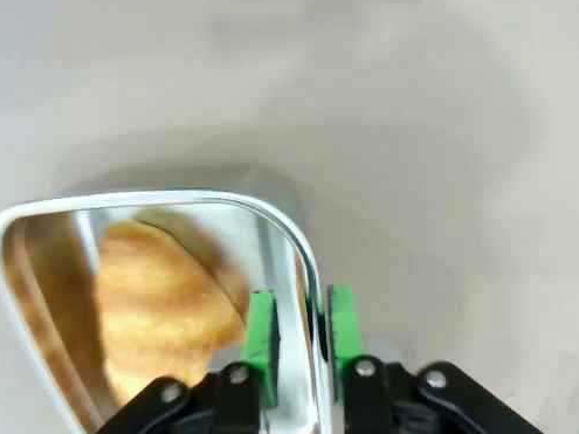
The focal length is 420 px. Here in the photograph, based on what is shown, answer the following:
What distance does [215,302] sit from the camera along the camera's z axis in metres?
0.183

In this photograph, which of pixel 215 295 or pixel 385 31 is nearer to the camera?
pixel 385 31

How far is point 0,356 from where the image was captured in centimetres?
24.3

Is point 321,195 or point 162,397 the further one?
point 321,195

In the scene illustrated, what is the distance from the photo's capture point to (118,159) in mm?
175

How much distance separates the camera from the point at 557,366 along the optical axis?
201mm

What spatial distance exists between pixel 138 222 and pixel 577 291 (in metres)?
0.217

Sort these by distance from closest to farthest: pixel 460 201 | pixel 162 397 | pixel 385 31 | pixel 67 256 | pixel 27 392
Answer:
pixel 162 397 → pixel 385 31 → pixel 460 201 → pixel 67 256 → pixel 27 392

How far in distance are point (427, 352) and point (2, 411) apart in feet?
1.110

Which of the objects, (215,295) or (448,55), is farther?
(215,295)

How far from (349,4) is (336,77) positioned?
0.029 meters

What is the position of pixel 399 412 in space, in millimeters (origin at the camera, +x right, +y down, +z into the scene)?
(27, 49, 96)

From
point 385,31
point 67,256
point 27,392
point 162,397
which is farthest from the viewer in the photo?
point 27,392

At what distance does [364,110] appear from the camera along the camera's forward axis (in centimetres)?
15.8

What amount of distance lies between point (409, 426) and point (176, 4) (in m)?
0.163

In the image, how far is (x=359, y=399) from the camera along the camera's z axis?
91 mm

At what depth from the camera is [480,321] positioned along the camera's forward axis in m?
0.192

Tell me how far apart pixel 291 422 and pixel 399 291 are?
0.334 ft

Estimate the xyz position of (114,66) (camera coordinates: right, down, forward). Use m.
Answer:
(-0.073, -0.062, 0.158)

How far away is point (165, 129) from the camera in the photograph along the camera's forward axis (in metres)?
0.168

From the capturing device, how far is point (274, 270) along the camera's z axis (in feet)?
0.618

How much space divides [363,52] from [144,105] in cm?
8.9

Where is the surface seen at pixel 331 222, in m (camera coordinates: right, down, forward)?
(0.018, 0.002, 0.178)
